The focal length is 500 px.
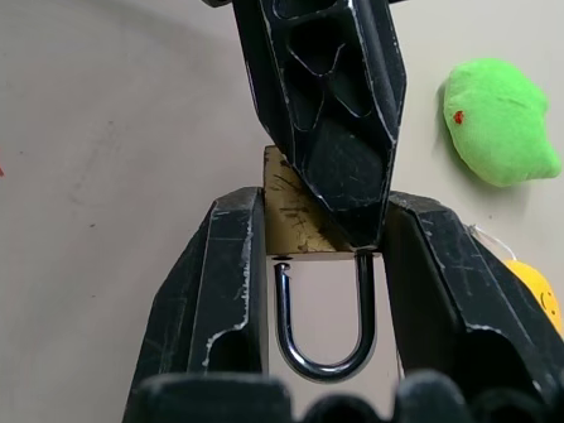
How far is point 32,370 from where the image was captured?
0.609ft

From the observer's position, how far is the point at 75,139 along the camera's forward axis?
0.713 feet

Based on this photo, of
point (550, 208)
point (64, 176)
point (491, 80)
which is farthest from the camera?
point (550, 208)

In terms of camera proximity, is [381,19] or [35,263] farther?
[35,263]

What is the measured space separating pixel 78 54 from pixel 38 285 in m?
0.11

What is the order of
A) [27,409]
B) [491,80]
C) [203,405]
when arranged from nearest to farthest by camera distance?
[203,405] → [27,409] → [491,80]

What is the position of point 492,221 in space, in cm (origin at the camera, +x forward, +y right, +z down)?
(34.1, 14.4, 0.7)

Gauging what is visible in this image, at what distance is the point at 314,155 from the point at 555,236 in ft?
1.13

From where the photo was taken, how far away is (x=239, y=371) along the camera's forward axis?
66 mm

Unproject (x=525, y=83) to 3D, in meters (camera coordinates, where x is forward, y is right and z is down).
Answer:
(0.337, 0.168, -0.088)

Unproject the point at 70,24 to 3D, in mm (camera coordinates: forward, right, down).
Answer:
(230, -100, -88)

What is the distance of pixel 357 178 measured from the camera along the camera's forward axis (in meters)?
0.09

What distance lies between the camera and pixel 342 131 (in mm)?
92

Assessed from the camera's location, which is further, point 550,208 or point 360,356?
point 550,208

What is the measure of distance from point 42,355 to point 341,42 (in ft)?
0.54

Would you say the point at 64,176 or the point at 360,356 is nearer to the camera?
the point at 360,356

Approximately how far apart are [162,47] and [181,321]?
21.6 cm

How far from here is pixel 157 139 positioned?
9.36 inches

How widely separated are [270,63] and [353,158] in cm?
2.3

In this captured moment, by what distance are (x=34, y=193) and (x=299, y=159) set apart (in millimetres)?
151

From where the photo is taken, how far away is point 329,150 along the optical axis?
93mm

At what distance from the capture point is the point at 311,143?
0.09 meters

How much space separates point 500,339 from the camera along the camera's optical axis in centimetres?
6.5
